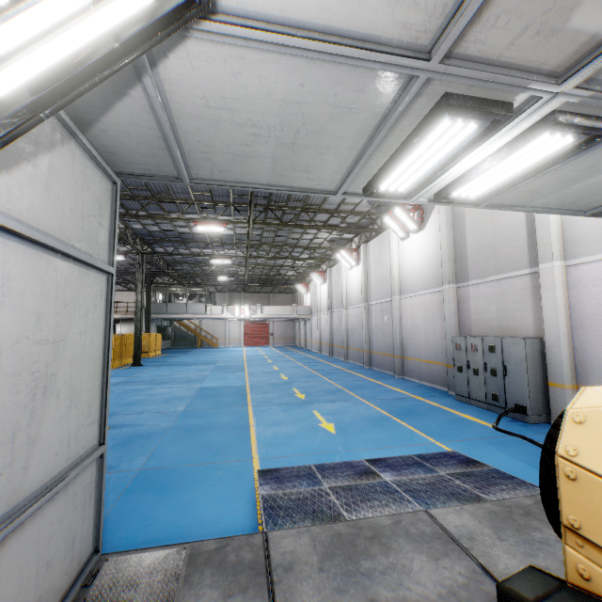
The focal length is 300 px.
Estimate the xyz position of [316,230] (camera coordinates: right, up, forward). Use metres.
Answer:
(1.06, 4.81, 20.64)

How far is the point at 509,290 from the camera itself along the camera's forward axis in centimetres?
912

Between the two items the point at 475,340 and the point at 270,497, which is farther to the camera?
the point at 475,340

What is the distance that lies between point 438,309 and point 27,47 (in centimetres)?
1315

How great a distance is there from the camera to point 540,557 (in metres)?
2.99

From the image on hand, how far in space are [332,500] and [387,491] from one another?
2.78 feet

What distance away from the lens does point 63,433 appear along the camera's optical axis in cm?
249

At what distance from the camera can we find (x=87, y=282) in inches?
112

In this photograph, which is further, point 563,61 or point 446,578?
point 446,578

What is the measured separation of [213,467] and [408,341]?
1144 centimetres

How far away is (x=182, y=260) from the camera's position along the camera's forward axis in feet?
94.8

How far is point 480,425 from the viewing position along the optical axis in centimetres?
767

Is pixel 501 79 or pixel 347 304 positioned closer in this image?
pixel 501 79

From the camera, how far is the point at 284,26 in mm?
1775

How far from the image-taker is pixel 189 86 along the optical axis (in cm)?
220

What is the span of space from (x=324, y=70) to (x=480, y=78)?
109 centimetres

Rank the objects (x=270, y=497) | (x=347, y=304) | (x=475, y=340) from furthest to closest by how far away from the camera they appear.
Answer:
(x=347, y=304) > (x=475, y=340) > (x=270, y=497)

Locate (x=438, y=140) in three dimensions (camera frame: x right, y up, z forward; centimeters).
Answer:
(128, 149, 280)

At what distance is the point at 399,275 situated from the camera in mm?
15477

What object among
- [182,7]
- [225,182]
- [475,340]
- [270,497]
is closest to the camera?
[182,7]

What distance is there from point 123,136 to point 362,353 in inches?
745

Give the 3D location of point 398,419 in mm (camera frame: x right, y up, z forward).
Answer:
(2678, -3248, 8281)

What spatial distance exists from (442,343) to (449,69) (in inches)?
458
